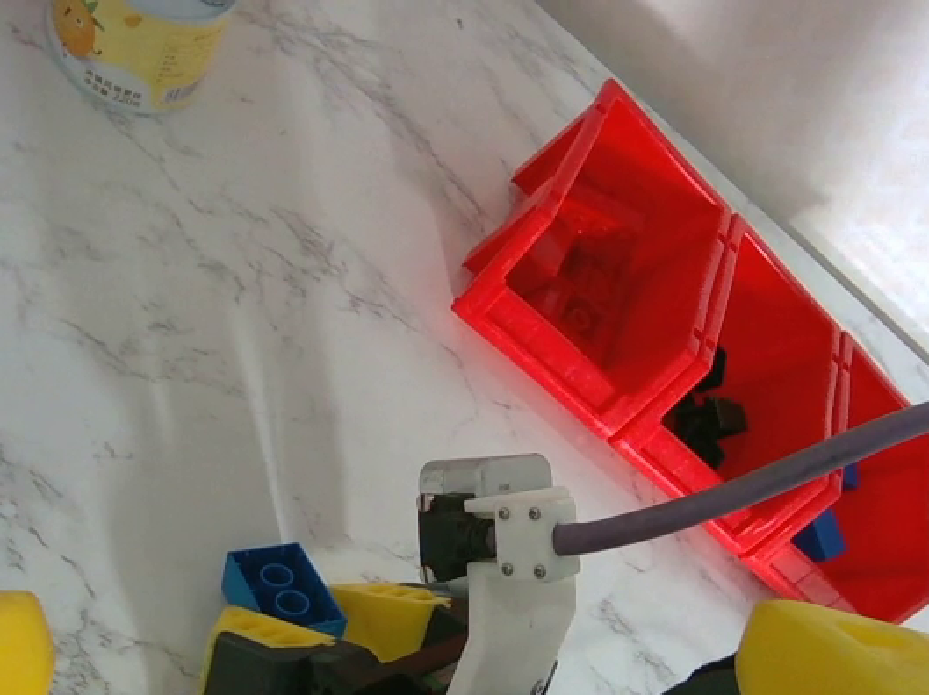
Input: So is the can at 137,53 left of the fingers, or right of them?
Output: The can at 137,53 lies to the gripper's left.
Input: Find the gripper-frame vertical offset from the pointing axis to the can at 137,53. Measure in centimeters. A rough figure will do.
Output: For the arm to point straight at the can at 137,53, its up/down shift in the gripper's frame is 6 cm up.
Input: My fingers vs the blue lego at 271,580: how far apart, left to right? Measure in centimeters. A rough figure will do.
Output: To line the gripper up with the blue lego at 271,580, it needs to move 5 cm to the left.
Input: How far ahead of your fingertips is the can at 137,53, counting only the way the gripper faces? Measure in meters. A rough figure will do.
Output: The fingertips would draw level with the can at 137,53 after a forward move of 0.27 m.
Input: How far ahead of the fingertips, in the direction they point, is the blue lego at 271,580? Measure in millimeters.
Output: The remaining forward travel before the fingers are even with the blue lego at 271,580 is 141 mm.
